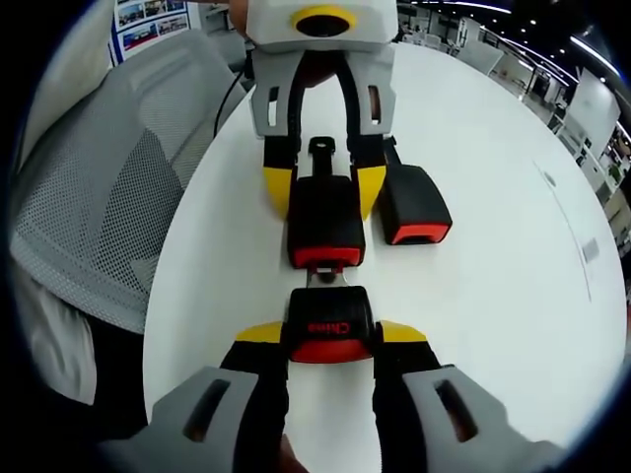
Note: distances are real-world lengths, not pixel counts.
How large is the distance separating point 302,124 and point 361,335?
0.858ft

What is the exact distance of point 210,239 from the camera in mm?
165

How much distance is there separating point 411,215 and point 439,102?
36.3 centimetres

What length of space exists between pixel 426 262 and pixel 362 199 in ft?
0.240

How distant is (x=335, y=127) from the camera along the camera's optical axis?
252 mm

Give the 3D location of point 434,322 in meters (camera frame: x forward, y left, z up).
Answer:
(0.128, -0.083, -0.063)

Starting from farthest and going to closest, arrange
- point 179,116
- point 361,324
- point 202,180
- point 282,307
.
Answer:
1. point 179,116
2. point 202,180
3. point 282,307
4. point 361,324

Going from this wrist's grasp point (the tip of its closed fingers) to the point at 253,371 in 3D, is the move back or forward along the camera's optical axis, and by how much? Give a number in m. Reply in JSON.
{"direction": "back", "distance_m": 0.062}

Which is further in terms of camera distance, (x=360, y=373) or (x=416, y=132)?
(x=416, y=132)

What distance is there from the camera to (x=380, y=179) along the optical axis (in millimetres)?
145

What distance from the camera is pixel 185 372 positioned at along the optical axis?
0.349ft

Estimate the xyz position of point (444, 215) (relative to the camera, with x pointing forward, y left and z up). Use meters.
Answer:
(0.138, -0.093, 0.016)

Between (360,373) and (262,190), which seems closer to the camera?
(360,373)

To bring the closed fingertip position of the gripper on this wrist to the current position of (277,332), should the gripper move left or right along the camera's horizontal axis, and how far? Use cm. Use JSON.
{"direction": "left", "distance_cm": 2.5}

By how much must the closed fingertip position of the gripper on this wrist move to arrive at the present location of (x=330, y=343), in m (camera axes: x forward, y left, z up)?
(-0.024, -0.001, 0.005)

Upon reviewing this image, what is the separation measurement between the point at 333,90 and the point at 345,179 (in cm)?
28.7

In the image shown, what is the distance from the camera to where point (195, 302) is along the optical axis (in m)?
0.137

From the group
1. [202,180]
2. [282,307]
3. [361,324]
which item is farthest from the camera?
[202,180]

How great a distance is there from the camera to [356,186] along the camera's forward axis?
0.150 m

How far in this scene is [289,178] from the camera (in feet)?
0.455

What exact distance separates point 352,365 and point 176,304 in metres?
0.142

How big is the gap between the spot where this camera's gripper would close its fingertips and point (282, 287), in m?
0.045

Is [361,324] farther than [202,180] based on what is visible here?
No

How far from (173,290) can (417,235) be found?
0.667 feet

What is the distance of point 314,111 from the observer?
27.6cm

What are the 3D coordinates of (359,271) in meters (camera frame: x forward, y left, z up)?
(0.151, -0.028, -0.026)

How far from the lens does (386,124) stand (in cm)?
12.0
